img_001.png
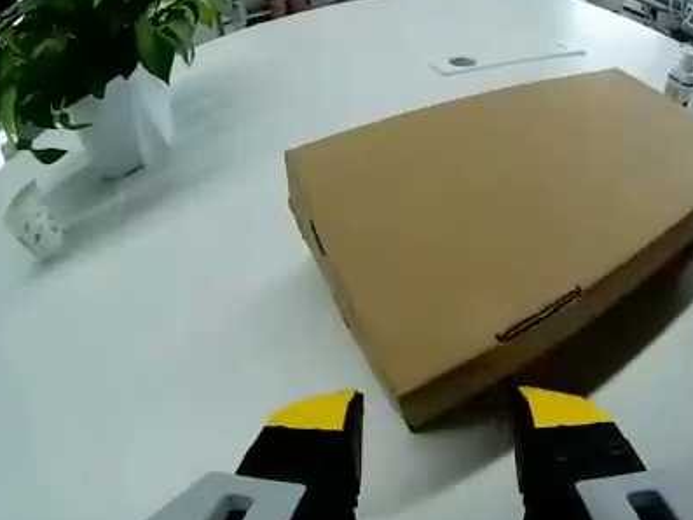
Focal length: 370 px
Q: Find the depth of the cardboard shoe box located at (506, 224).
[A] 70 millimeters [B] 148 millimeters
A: B
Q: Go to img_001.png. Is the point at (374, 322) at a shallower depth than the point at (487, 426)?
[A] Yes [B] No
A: A
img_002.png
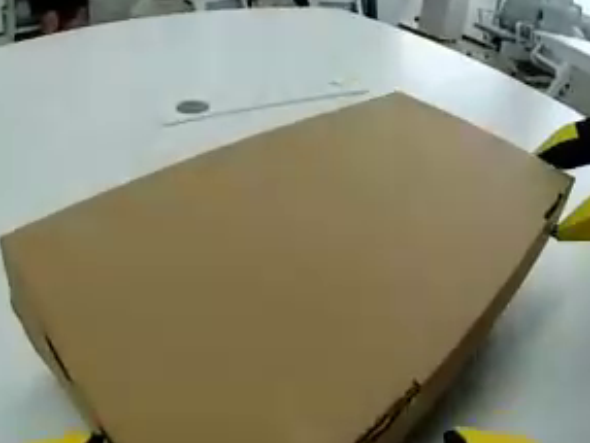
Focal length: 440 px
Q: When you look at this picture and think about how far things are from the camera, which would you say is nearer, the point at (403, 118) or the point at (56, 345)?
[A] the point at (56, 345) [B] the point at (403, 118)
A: A
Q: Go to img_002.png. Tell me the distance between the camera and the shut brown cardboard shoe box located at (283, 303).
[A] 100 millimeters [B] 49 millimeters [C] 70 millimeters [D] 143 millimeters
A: D
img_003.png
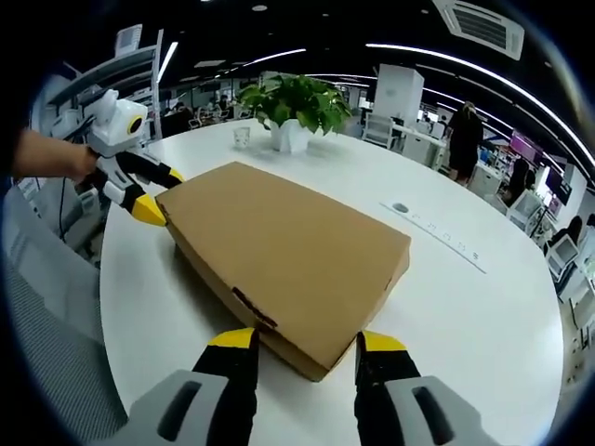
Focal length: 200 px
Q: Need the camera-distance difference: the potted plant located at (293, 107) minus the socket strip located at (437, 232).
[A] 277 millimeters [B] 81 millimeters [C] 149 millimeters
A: C
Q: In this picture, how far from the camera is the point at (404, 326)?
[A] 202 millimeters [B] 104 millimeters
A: A
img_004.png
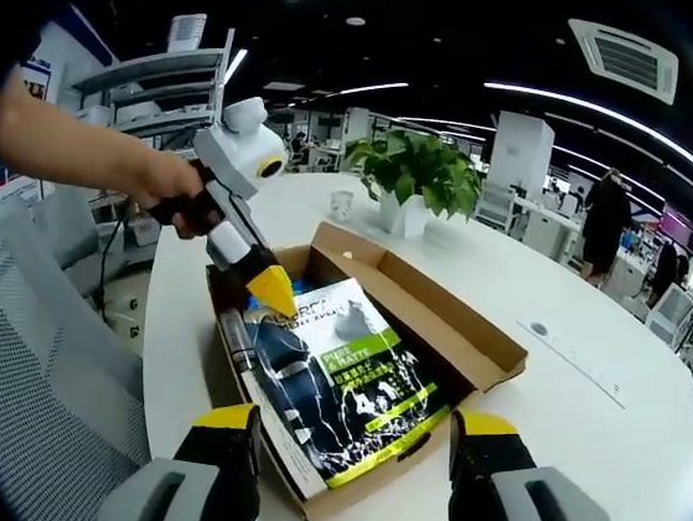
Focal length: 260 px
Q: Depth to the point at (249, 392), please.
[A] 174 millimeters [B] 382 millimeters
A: A
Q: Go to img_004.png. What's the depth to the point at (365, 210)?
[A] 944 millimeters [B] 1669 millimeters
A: A
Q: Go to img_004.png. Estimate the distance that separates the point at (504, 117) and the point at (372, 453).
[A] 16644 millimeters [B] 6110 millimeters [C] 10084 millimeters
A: B
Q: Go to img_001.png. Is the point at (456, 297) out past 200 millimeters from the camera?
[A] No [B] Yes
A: A
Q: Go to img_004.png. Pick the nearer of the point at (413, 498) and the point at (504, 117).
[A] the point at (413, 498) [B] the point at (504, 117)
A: A
